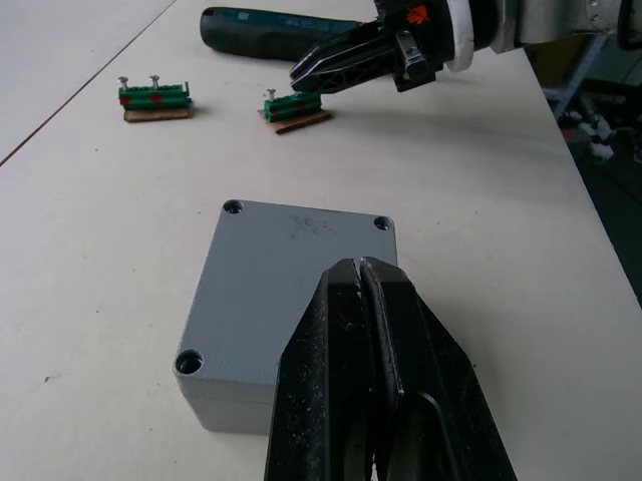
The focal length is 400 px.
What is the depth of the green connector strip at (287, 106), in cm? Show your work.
True size ≈ 4.4 cm
Opposite edges: (264, 112), (320, 99)
Apparent size = sqrt((320 - 264)^2 + (112 - 99)^2) = 57 px
Distance = focal length * true size / apparent size = 400 * 4.4 / 57 = 30.9 cm
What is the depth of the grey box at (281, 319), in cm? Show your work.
True size ≈ 9.2 cm
Opposite edges: (247, 432), (316, 210)
Apparent size = sqrt((316 - 247)^2 + (432 - 210)^2) = 232 px
Distance = focal length * true size / apparent size = 400 * 9.2 / 232 = 15.9 cm
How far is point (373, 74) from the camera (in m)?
0.257
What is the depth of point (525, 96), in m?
0.360
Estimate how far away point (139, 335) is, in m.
0.182
